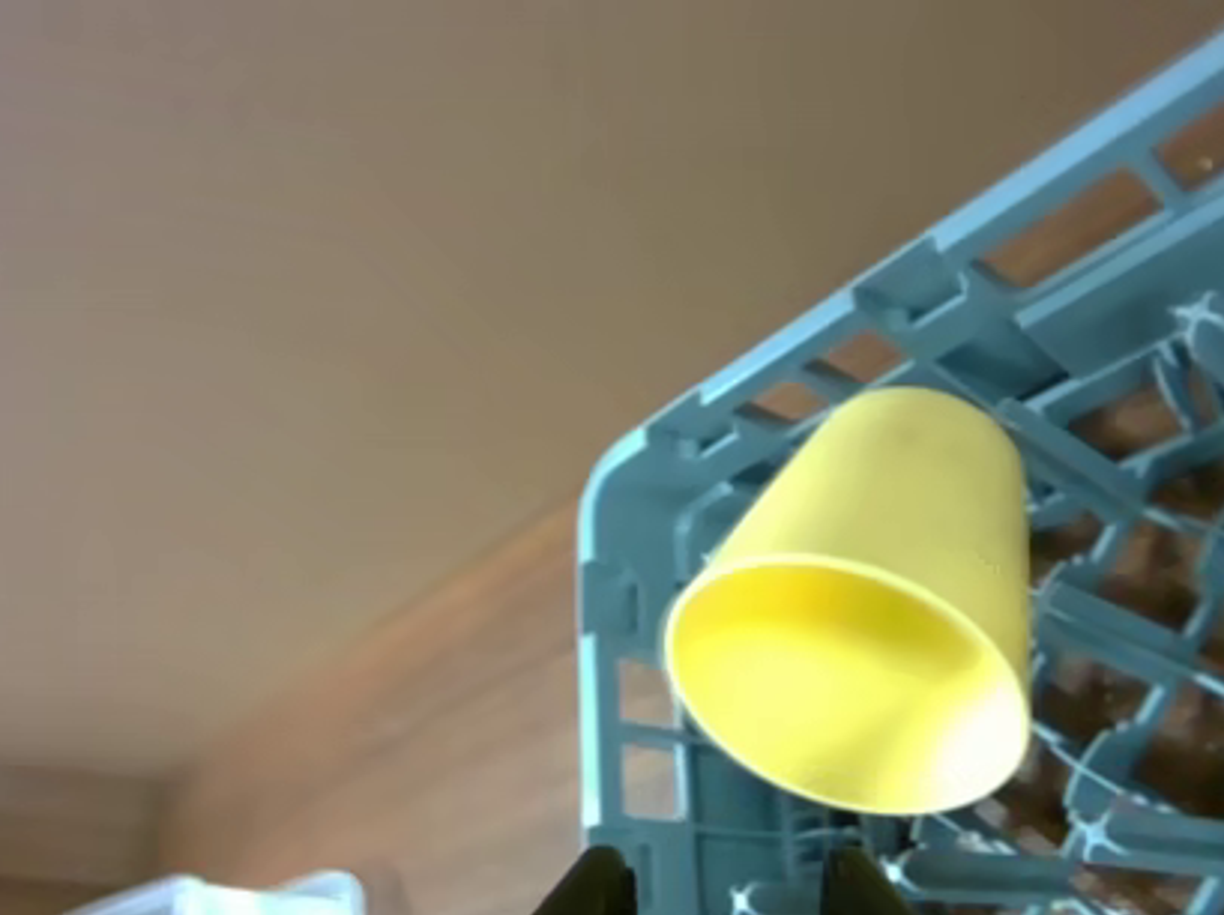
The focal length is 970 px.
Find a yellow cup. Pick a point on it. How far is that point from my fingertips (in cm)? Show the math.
Where the fingertips would meet: pixel (722, 892), depth ≈ 9.5 cm
Yellow cup: pixel (848, 626), depth ≈ 21.5 cm
Ahead = object depth − fingertip depth = 21.5 − 9.5 = 12.0 cm
Right of the fingertips ≈ 2.8 cm
Down from the fingertips ≈ -1.5 cm
Distance = √(ahead² + right² + down²) = √(12.0² + 2.8² + (-1.5)²) = 12.4 cm
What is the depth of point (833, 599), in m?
0.211
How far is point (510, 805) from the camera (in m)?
0.526
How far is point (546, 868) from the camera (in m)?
0.489
